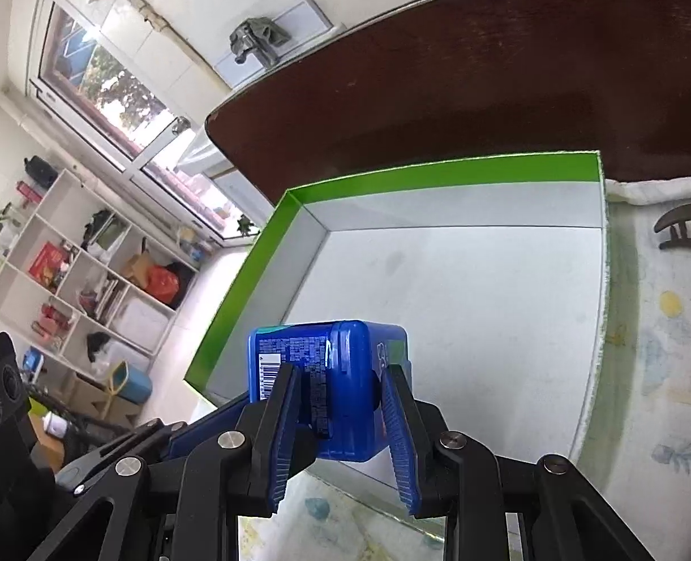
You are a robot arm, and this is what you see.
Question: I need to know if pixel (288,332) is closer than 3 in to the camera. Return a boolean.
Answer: false

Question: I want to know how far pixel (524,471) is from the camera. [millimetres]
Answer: 67 mm

